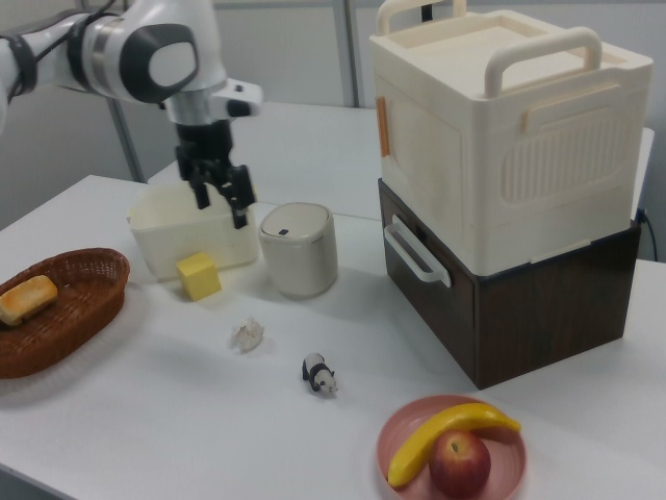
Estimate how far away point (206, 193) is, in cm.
99.4
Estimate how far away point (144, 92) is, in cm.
73.7
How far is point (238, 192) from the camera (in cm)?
88.7
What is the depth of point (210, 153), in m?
0.877
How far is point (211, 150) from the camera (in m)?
0.875
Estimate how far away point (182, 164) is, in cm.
96.1
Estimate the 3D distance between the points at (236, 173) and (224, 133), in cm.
5.8
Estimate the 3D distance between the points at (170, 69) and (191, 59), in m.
0.037
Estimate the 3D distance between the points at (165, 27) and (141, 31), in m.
0.034
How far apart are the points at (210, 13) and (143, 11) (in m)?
0.092
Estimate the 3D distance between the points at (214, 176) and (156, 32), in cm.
23.2
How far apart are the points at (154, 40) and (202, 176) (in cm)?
25.3
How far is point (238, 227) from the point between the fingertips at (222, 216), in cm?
4.9
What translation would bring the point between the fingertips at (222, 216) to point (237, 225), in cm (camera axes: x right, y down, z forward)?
3.0, 1.6, -3.7
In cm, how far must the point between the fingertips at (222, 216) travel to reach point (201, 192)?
5.2
